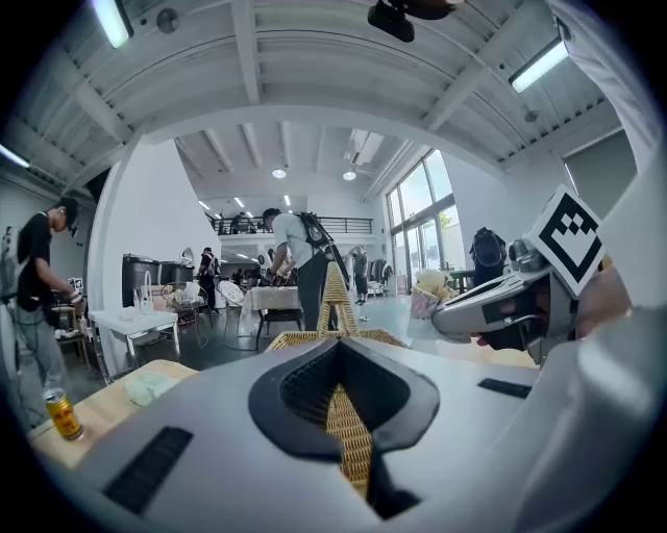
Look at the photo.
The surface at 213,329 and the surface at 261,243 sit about 14 feet from each other.
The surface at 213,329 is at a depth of 6 feet.
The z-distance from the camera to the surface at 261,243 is 19 feet.
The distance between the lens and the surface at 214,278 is 10 feet.
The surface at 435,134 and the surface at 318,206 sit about 18 feet from each other.
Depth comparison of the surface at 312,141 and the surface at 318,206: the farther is the surface at 318,206.
